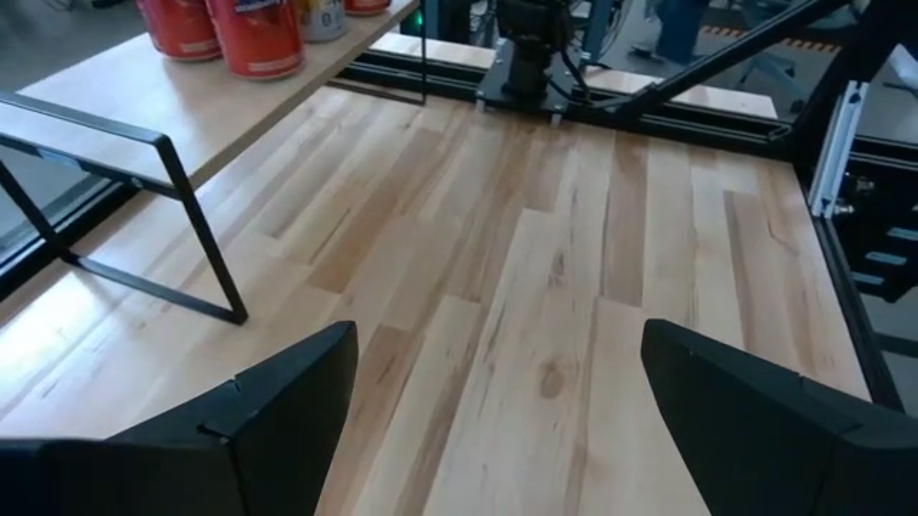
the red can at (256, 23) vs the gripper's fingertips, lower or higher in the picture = Higher.
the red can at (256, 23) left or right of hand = Left.
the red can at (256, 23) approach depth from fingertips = 29.5 cm.
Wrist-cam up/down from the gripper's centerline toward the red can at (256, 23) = Up.
